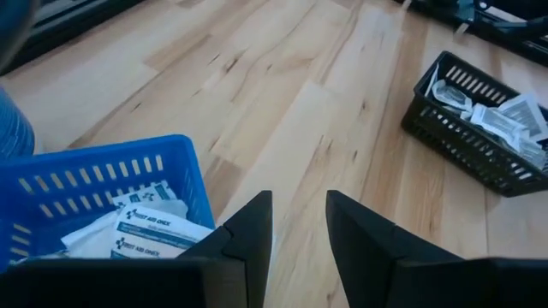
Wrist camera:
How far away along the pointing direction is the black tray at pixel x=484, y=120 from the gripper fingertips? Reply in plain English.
Around 18.8 centimetres forward.
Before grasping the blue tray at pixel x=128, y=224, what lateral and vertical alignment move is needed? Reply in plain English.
Move the gripper 9.2 centimetres left and 3.2 centimetres down.
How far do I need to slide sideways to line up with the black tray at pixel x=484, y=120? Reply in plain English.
Should be 20.8 centimetres right.
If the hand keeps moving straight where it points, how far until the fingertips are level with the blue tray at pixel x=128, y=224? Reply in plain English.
The blue tray at pixel x=128, y=224 is 3.4 centimetres ahead.
